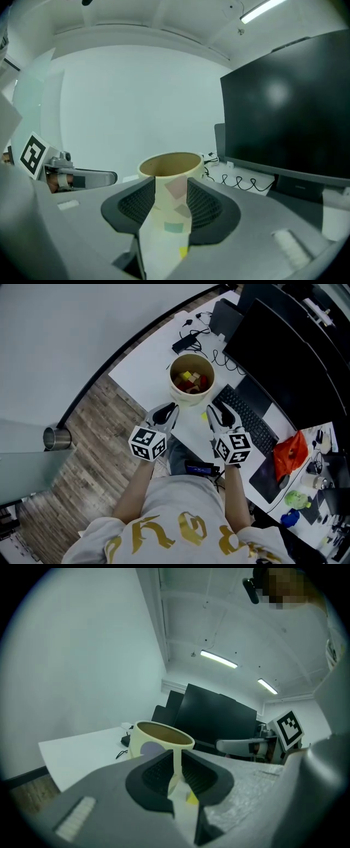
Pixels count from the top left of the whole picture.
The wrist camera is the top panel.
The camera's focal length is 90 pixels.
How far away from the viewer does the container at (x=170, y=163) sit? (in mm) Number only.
323
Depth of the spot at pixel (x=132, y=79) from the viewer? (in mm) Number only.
1032
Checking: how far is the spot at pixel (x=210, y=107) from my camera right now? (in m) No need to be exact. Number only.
1.58
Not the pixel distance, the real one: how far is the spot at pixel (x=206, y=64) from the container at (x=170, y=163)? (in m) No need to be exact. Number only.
2.25
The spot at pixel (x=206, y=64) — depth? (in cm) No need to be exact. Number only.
156
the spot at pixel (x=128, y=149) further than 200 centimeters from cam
no
